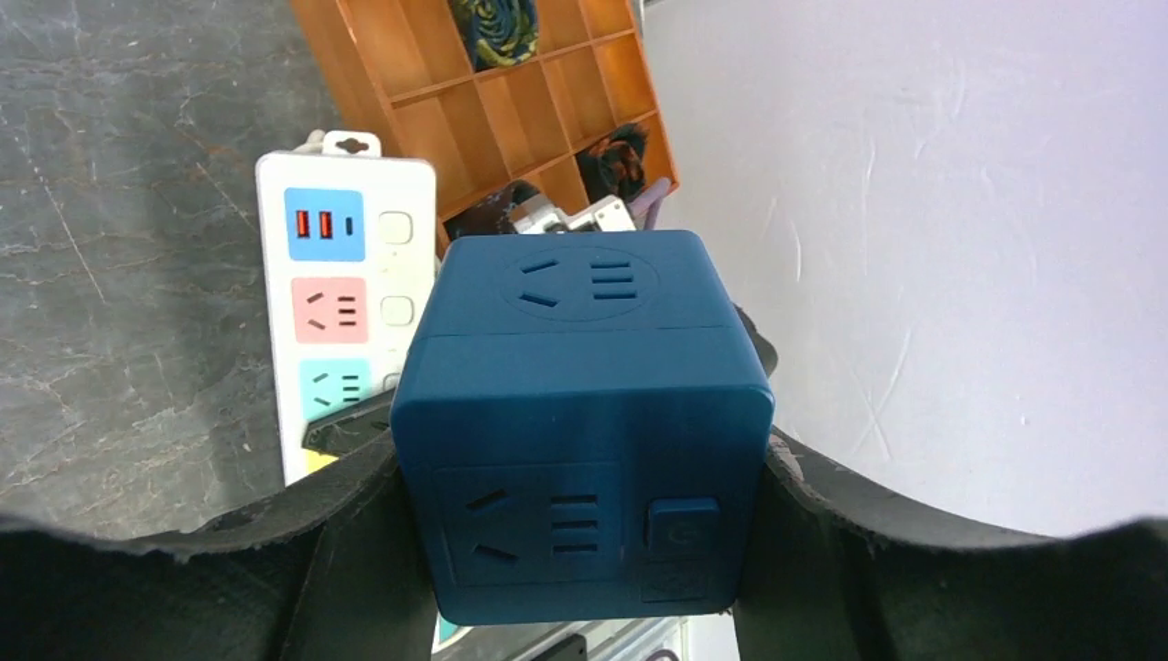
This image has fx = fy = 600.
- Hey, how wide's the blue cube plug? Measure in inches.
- Close to 2.3 in.
